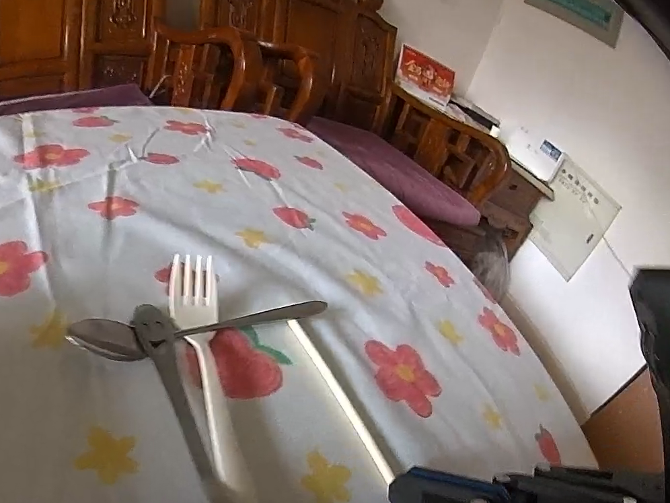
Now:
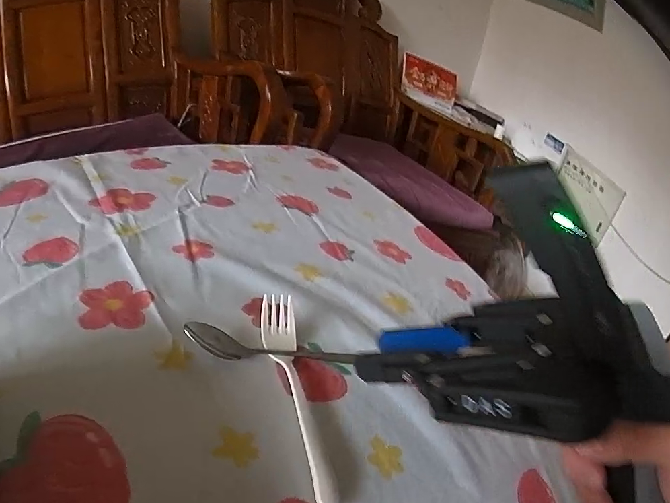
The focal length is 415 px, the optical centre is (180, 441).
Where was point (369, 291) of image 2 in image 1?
[329, 264]
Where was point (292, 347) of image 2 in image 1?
[211, 323]
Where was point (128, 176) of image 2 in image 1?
[66, 133]
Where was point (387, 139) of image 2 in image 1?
[375, 129]
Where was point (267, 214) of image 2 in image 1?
[216, 174]
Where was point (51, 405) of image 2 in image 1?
out of view
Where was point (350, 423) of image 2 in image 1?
[281, 430]
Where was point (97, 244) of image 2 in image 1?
[5, 200]
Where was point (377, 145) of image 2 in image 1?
[363, 134]
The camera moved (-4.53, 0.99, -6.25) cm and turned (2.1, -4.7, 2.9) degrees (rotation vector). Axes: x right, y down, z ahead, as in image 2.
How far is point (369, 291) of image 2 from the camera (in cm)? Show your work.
Match in image 1: (329, 264)
Lens distortion: too large to triangulate
Depth by eye ≈ 31.8 cm
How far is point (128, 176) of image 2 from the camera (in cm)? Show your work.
Match in image 1: (66, 133)
Lens distortion: too large to triangulate
Depth by eye ≈ 41.5 cm
